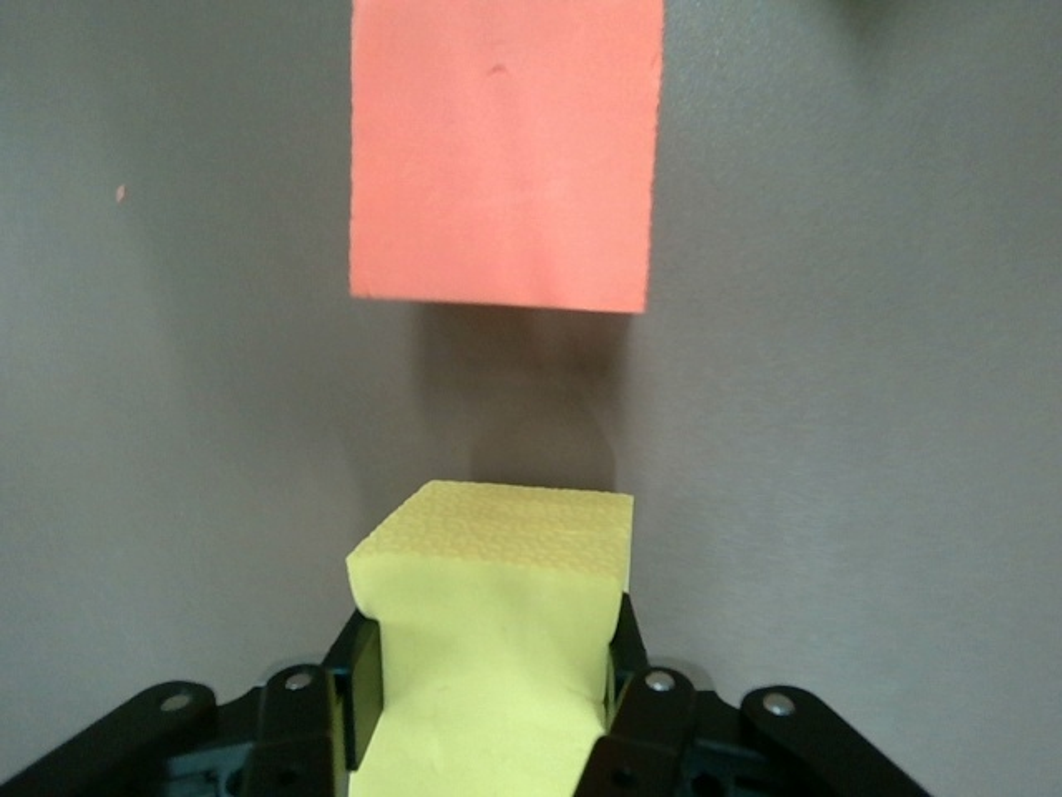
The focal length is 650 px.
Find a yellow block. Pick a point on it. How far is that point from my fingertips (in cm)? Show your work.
Where the fingertips would meet: at (495, 649), depth ≈ 16.4 cm
Yellow block: at (492, 585), depth ≈ 12.8 cm
Forward = object depth − fingertip depth = 12.8 − 16.4 = -3.6 cm
Right of the fingertips ≈ 0.2 cm
Down from the fingertips ≈ -2.7 cm
Total distance = √(forward² + right² + down²) = √((-3.6)² + 0.2² + (-2.7)²) = 4.5 cm
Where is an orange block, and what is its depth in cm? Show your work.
Position in the image: (506, 112)
Edges: (353, 153), (653, 156)
Size in pixels = √((653 − 353)² + (156 − 153)²) = 300 px
Physical size ≈ 6.0 cm
Distance from the camera = focal length × physical size / size in pixels = 650 × 6.0 / 300 = 13.0 cm
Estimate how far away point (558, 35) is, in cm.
12.3
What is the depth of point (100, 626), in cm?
22.6
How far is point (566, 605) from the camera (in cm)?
12.6
